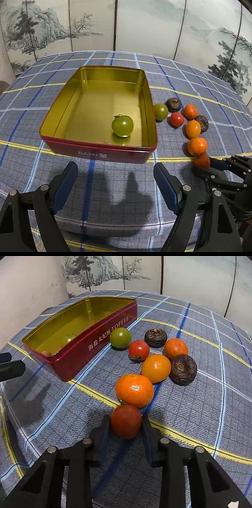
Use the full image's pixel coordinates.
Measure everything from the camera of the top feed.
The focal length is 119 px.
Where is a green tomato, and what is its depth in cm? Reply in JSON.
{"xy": [122, 126], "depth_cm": 18.8}
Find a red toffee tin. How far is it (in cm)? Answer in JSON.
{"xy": [95, 153], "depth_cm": 16.4}
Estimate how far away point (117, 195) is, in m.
0.153
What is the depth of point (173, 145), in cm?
20.6
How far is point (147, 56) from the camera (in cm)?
50.8
